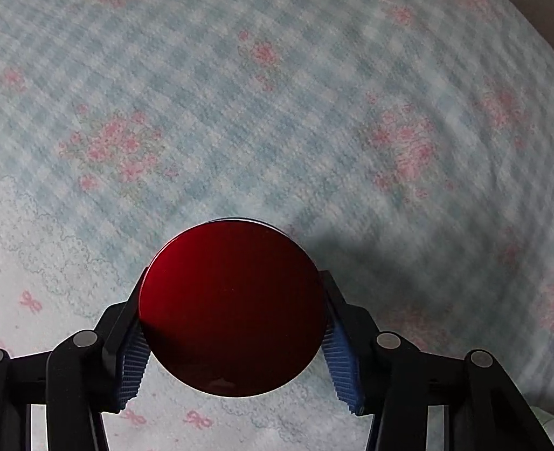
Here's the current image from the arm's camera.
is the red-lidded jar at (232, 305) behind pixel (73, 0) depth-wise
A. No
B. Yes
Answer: A. No
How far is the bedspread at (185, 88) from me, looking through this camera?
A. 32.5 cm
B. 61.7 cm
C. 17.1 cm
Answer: C. 17.1 cm
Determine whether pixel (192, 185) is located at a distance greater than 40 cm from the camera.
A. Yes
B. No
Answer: B. No
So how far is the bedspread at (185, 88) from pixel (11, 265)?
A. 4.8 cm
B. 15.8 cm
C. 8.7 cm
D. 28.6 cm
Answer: B. 15.8 cm
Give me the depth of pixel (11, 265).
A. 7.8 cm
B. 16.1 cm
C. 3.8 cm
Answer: B. 16.1 cm
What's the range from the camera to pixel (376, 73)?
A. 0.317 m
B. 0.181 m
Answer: B. 0.181 m
